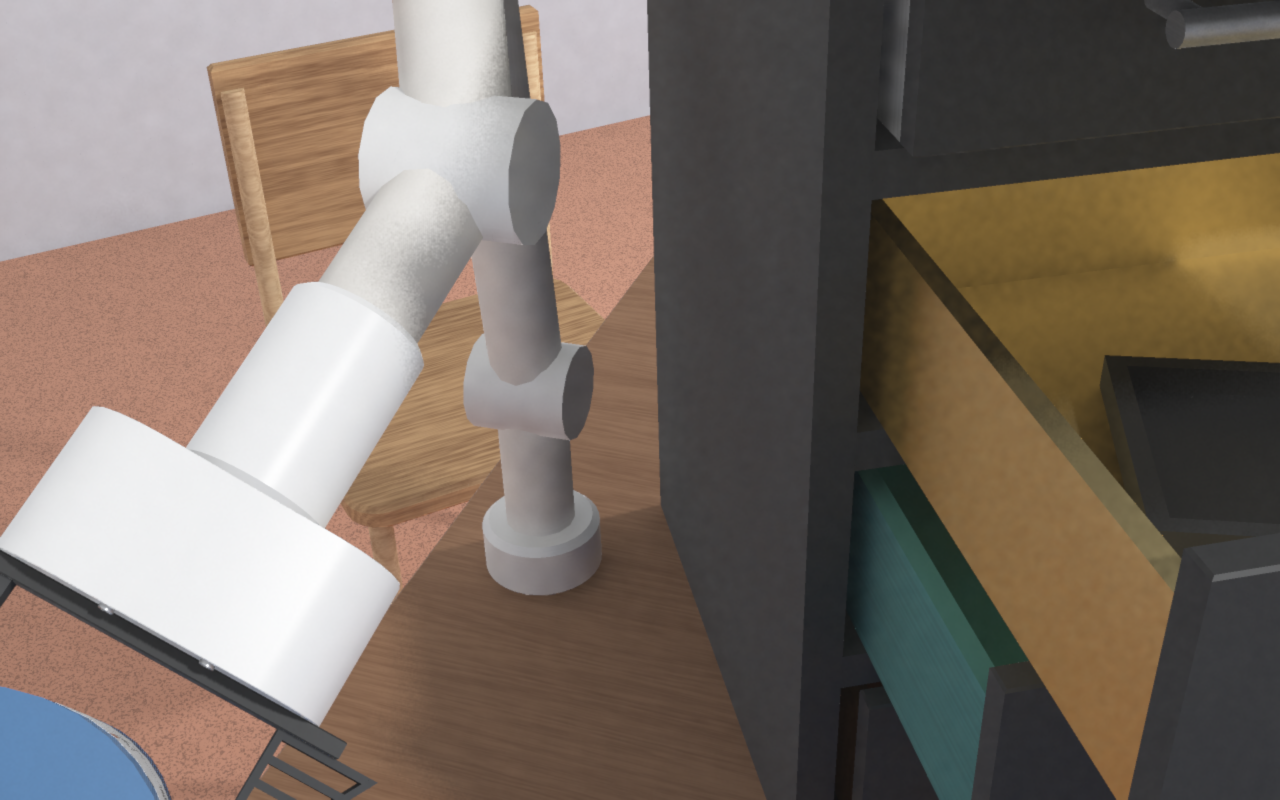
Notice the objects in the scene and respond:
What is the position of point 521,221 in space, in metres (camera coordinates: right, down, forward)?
(-0.042, -0.063, 0.502)

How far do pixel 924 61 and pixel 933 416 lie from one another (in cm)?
11.5

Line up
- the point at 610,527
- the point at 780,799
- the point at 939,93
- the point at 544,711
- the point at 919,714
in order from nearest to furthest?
the point at 939,93 < the point at 919,714 < the point at 780,799 < the point at 544,711 < the point at 610,527

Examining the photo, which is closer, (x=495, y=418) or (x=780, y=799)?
(x=780, y=799)

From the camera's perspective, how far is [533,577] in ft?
2.66

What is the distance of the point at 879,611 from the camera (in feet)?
1.85

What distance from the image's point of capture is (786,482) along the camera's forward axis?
56.7 cm

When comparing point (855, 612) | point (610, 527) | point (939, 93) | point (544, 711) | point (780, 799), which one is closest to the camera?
point (939, 93)

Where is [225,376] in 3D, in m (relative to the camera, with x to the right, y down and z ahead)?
(-0.790, -0.045, 2.727)

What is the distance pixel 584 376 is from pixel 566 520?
9.0 cm

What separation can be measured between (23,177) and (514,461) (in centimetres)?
269.7

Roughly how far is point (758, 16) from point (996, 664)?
271mm

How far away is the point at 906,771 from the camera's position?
24.11 inches

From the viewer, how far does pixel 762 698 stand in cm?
66.6

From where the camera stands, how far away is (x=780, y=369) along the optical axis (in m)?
0.55

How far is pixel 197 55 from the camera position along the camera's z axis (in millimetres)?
3163

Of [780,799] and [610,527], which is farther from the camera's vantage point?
[610,527]

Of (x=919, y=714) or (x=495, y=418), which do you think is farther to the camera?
(x=495, y=418)

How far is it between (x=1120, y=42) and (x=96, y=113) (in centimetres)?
302.9

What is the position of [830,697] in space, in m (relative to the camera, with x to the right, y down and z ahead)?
(0.079, 0.124, 0.596)

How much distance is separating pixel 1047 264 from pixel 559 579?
1.110ft

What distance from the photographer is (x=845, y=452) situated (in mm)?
529

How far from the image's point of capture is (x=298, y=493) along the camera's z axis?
450 millimetres
